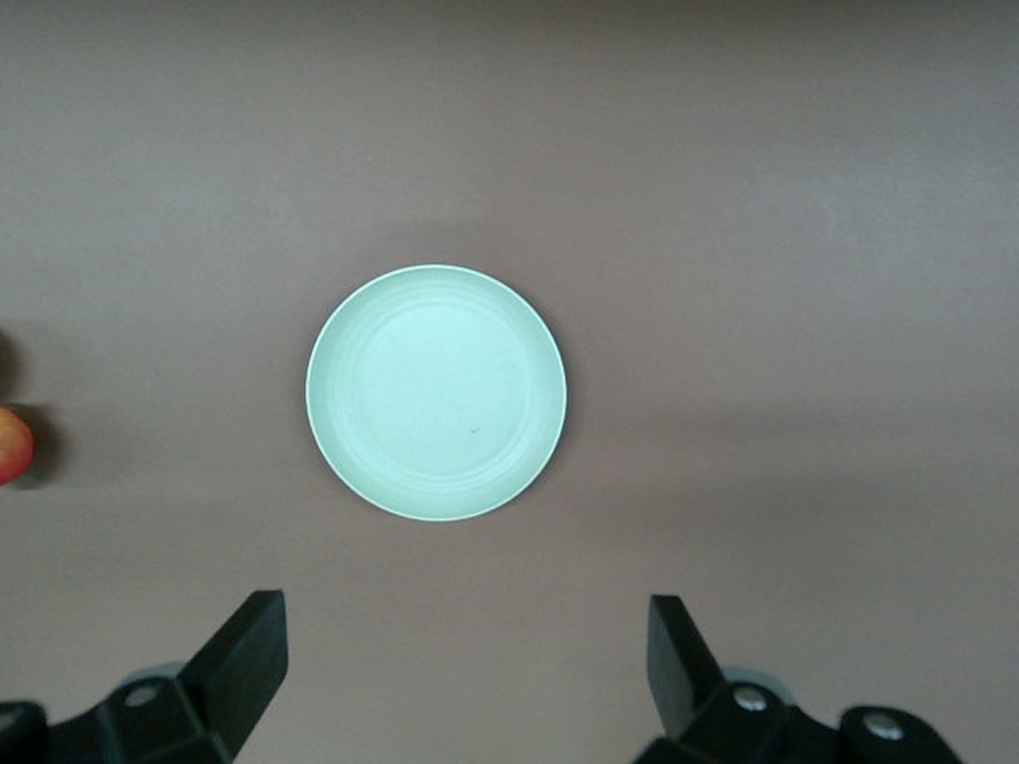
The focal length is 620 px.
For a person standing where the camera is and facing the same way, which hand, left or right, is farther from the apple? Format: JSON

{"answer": "right"}

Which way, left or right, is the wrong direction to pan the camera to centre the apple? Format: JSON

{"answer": "right"}

